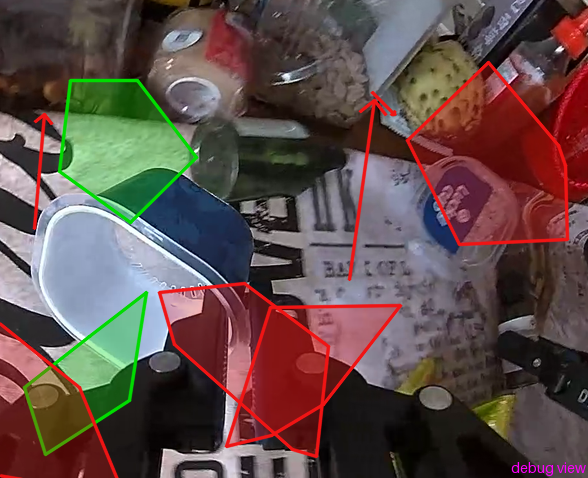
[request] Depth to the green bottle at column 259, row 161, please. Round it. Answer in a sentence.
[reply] From where the picture was taken, the green bottle at column 259, row 161 is about 18 cm away.
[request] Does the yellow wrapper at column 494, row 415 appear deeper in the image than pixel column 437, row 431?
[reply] Yes
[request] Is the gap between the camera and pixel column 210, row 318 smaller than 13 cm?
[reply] Yes
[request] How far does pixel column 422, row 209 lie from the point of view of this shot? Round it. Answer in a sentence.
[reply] From where the picture was taken, pixel column 422, row 209 is about 24 cm away.
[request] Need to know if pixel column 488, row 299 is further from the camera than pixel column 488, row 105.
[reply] No
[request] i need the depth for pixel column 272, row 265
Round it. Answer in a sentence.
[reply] Relative to the camera, pixel column 272, row 265 sits at a depth of 20 cm.
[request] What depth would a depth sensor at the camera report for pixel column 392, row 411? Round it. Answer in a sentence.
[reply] The image puts pixel column 392, row 411 at a depth of 7 cm.
